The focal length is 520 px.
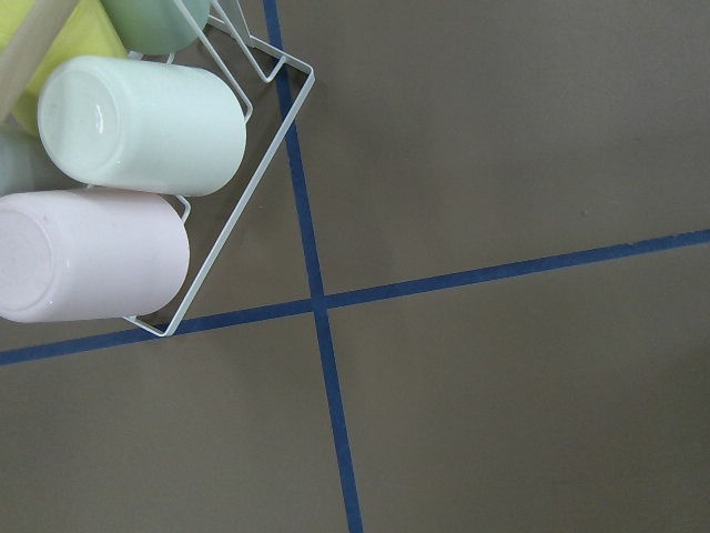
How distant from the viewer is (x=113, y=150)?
9.20 inches

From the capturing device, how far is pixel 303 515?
362mm

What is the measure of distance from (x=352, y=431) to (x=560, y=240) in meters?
0.21

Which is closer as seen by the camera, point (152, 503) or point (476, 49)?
point (152, 503)

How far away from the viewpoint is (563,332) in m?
0.37

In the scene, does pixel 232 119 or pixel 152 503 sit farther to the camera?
pixel 152 503

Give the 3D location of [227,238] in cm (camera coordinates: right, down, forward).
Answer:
(-9.5, -2.3, 38.4)

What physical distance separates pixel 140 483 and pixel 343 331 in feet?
0.59

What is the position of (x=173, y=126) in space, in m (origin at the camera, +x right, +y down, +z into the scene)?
(-0.088, -0.069, 0.250)

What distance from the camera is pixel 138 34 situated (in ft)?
0.99

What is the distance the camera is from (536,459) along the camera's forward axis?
36.4 cm

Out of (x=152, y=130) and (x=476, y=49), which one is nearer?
(x=152, y=130)

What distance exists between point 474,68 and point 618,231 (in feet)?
0.54

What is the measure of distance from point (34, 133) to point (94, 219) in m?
0.07

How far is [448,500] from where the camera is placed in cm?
36.1

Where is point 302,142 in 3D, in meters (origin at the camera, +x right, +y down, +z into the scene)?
(-0.040, -0.096, 0.391)

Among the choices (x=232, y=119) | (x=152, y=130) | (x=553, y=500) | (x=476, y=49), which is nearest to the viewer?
(x=152, y=130)

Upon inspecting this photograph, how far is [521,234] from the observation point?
382 mm

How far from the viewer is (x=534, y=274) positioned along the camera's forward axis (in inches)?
14.89

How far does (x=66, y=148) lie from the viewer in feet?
0.78

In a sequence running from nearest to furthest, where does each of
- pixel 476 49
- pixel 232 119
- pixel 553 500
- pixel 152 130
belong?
pixel 152 130, pixel 232 119, pixel 553 500, pixel 476 49

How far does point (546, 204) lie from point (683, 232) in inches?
4.06

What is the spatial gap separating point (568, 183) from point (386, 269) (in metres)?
0.15
